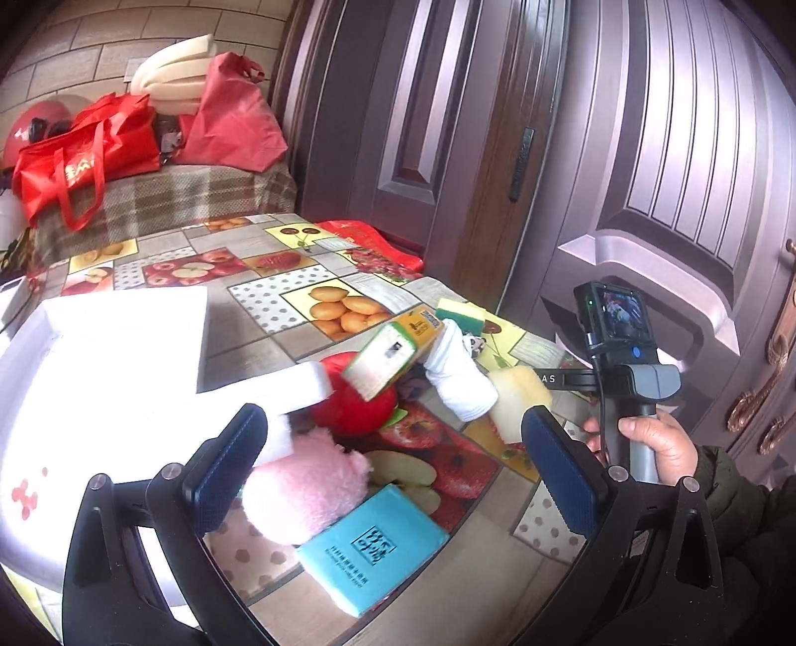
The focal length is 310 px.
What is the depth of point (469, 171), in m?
0.654
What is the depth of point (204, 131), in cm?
52.0
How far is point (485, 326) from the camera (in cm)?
41.7
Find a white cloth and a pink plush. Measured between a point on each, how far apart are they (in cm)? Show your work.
White cloth: pixel (462, 386), depth ~ 24.8 cm
Pink plush: pixel (294, 496), depth ~ 14.1 cm
Offset across the image ~ 11.9 cm
Depth offset = 24.8 - 14.1 = 10.7 cm
Straight-line distance = sqrt(offset across the image**2 + depth offset**2) = sqrt(11.9**2 + 10.7**2) = 16.0 cm
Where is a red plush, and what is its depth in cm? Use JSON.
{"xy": [344, 413], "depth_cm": 20.6}
